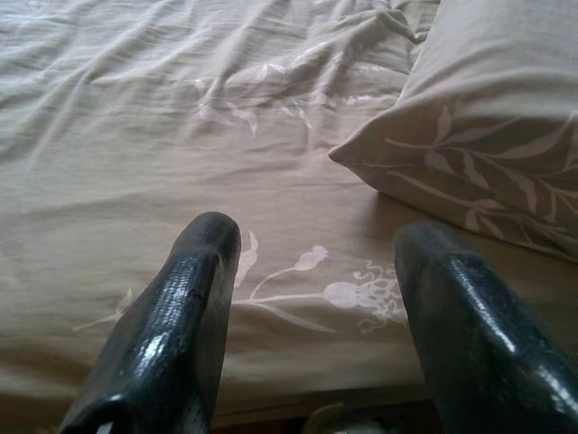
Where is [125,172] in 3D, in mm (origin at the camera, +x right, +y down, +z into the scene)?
(-152, -40, 328)

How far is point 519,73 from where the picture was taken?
9.97 inches

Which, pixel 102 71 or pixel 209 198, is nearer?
pixel 209 198

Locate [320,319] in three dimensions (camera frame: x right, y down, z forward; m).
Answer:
(0.022, 0.079, 0.279)

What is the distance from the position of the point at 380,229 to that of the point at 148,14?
38.7cm

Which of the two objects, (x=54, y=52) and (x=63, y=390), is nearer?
(x=63, y=390)

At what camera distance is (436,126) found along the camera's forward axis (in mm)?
270

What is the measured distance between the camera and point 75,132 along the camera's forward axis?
34.5 centimetres

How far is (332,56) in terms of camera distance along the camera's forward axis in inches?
16.06

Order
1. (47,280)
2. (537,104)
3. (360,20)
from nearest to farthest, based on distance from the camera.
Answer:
(537,104) < (47,280) < (360,20)

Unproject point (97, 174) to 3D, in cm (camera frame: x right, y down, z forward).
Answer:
(-17.7, -3.8, 32.5)

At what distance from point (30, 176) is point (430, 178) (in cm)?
34.9

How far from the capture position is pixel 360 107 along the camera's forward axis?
1.267 ft

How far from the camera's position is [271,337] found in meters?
0.276

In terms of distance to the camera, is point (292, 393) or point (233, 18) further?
point (233, 18)

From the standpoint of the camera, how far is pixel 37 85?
372 millimetres

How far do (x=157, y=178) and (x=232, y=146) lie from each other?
0.076 metres

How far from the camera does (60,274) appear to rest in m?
0.279

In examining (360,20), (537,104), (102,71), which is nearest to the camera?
(537,104)

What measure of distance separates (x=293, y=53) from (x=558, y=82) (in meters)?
0.265

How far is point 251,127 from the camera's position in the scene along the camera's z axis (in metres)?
0.361

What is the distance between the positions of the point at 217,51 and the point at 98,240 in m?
0.251

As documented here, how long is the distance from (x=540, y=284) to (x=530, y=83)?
15.9 cm
